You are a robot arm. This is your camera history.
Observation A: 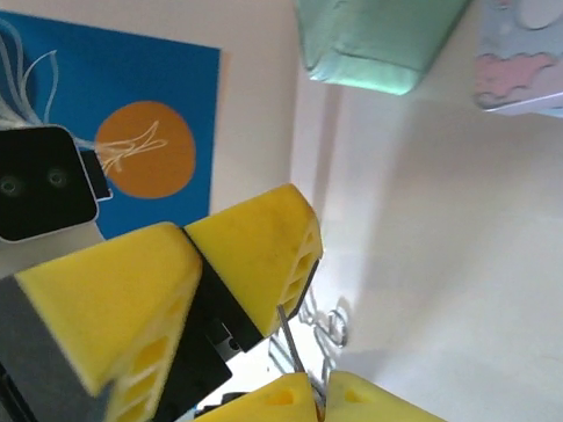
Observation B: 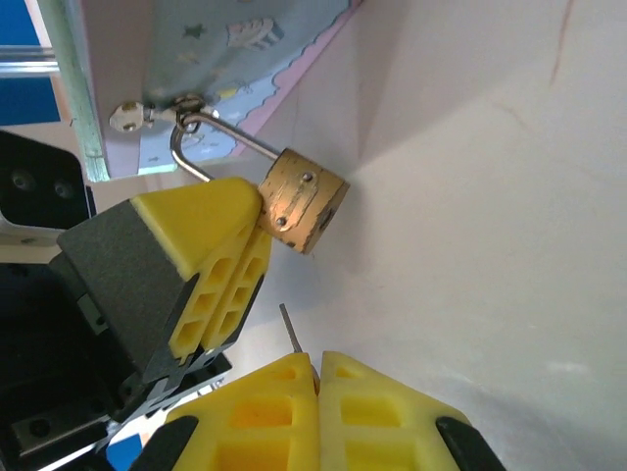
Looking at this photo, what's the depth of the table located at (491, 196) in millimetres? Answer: The camera is 90 millimeters from the table located at (491, 196).
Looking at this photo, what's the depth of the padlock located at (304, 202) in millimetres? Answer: About 128 millimeters from the camera.
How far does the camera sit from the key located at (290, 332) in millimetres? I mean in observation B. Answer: Close to 228 millimeters.
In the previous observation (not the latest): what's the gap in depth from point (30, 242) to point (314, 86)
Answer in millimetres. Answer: Something like 523 millimeters.
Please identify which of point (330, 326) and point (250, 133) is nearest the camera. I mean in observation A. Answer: Point (330, 326), by the look of it.
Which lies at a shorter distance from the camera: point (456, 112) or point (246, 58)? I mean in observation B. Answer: point (456, 112)
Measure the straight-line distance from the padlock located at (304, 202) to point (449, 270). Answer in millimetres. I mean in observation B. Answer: Somewhere around 50 millimeters.
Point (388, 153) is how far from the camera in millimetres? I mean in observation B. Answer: Approximately 118 millimeters.
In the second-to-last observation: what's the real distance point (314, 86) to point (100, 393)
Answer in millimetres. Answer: 646 millimeters or so.
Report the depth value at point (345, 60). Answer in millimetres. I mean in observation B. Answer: That's 126 millimeters.
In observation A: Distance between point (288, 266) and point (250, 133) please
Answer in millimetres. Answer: Around 676 millimeters, point to point.
